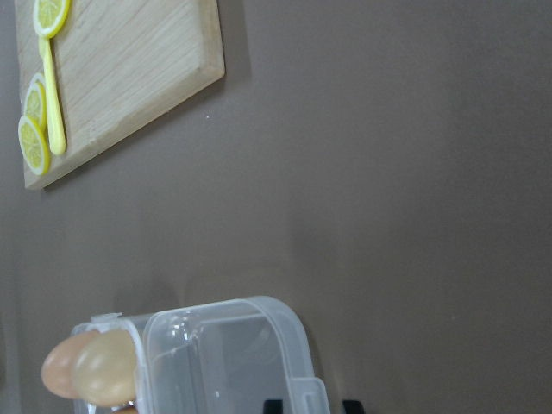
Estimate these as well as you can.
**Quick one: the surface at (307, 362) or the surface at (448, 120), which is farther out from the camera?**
the surface at (307, 362)

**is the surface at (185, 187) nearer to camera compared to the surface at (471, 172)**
no

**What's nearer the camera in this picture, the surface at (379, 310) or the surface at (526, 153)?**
the surface at (526, 153)

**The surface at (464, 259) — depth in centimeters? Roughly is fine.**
about 14 cm

